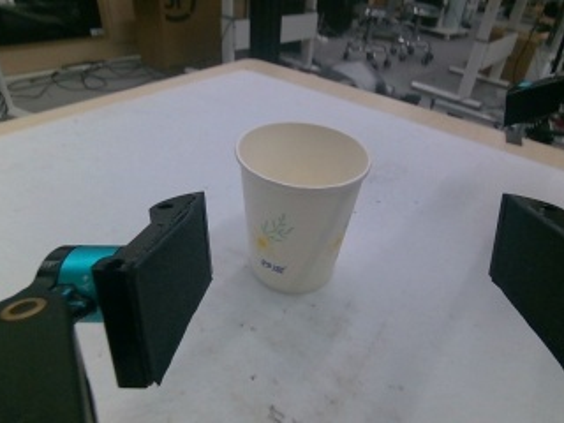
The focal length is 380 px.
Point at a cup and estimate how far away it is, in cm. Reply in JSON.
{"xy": [305, 163], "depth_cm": 23.2}
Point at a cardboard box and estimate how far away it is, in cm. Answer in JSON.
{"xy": [178, 23], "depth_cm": 223.7}
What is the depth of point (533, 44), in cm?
272.6
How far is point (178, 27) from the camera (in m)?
2.248
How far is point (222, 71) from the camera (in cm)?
58.5
